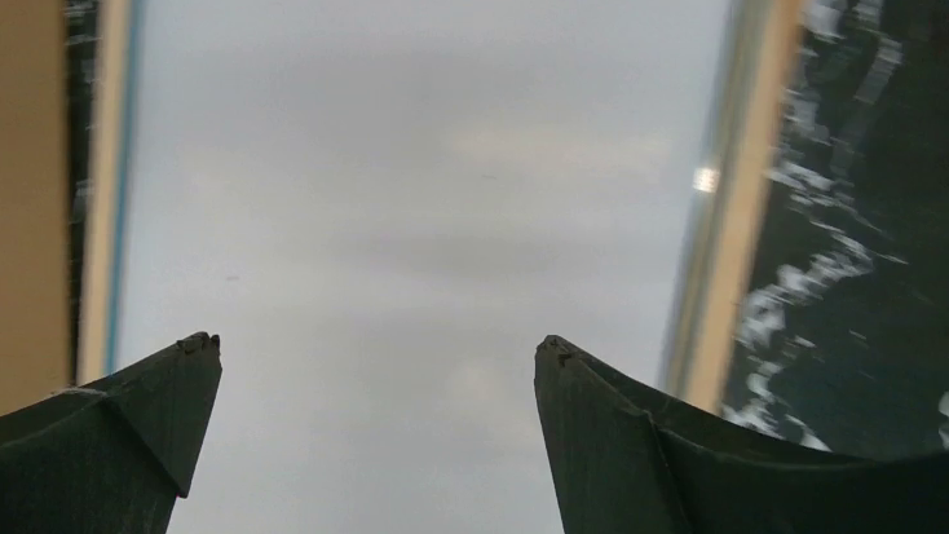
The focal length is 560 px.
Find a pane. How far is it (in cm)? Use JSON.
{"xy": [418, 126], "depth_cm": 28.7}
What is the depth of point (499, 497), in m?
0.30
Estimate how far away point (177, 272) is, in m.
0.32
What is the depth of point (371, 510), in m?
0.32
